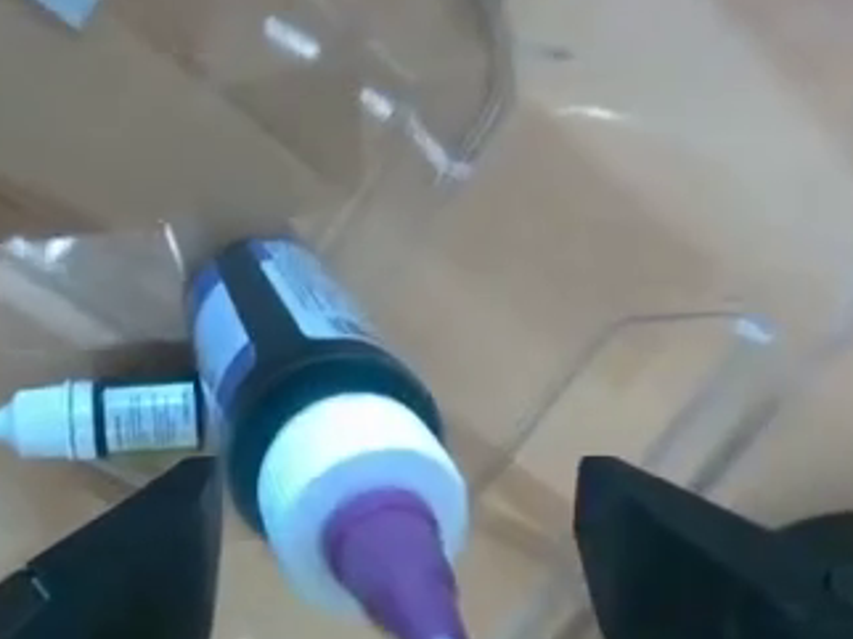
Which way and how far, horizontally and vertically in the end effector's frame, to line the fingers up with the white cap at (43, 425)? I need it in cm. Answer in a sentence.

In the gripper's frame, pointing the fingers straight at the white cap at (43, 425) calls for a shift of 7.3 cm left and 2.2 cm down.

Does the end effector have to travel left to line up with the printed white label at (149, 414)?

yes

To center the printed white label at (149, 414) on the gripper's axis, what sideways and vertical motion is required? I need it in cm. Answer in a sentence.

The alignment correction needed for the printed white label at (149, 414) in the tool frame is 5.1 cm left and 2.1 cm down.

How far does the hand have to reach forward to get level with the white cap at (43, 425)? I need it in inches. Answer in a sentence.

Ignoring sideways offset, the white cap at (43, 425) is ahead of the fingertips along the tool axis by 2.8 in.

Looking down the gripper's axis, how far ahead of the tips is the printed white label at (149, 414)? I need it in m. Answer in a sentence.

Along the gripper's pointing direction, the printed white label at (149, 414) lies ahead of the fingertips by 0.075 m.

